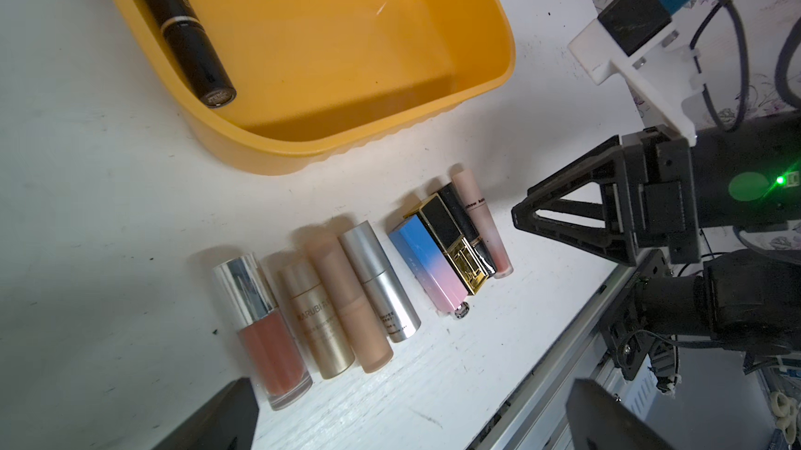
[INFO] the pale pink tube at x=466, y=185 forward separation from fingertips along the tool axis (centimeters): 18
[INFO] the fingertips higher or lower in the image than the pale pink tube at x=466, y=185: lower
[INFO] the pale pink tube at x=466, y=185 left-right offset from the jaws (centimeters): 4 to the right
